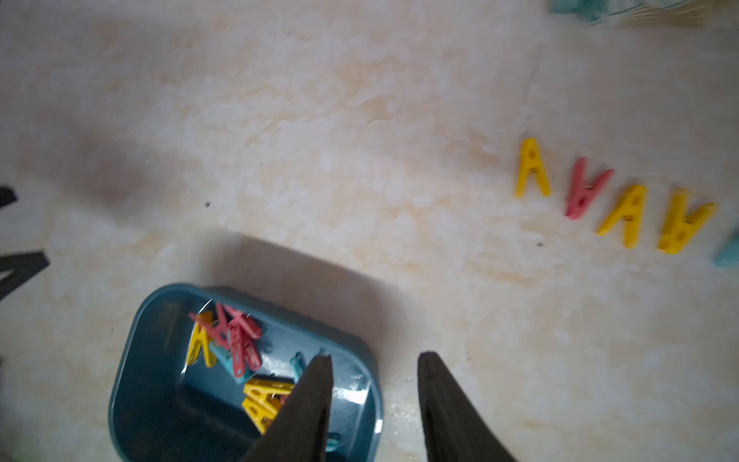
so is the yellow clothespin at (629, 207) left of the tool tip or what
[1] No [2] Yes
1
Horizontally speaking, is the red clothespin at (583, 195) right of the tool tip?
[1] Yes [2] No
1
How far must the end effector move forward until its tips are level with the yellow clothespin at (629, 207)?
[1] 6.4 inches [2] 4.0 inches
1
